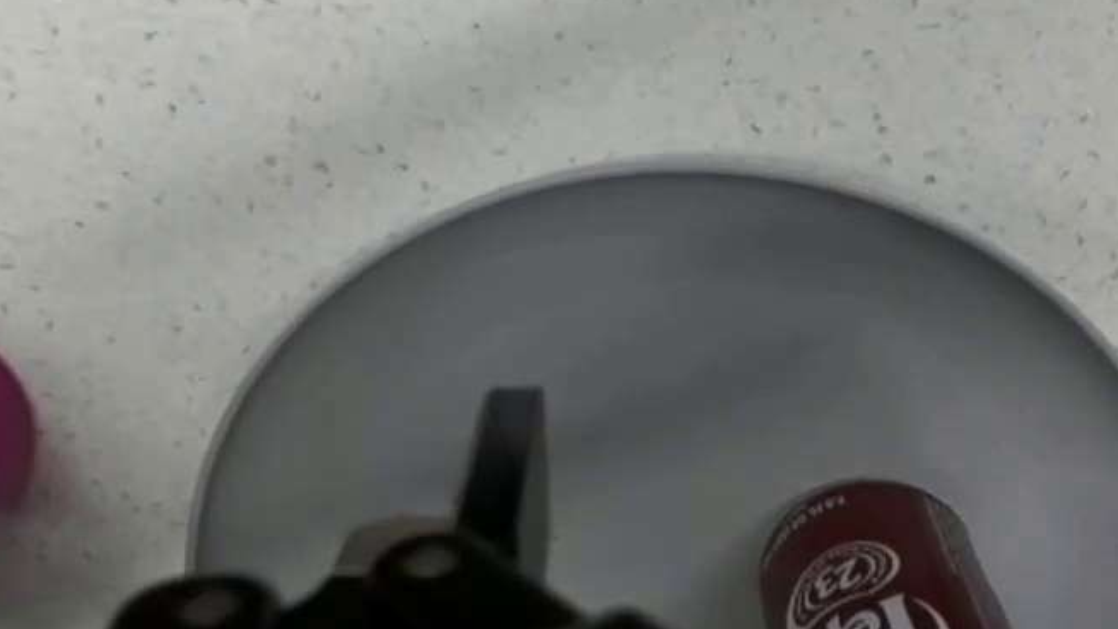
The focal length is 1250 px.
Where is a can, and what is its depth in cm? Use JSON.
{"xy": [876, 592], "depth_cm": 27.6}
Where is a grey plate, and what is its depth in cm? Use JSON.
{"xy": [776, 340], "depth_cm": 30.9}
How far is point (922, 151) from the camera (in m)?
0.293
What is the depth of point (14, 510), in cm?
34.2
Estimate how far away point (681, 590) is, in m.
0.339
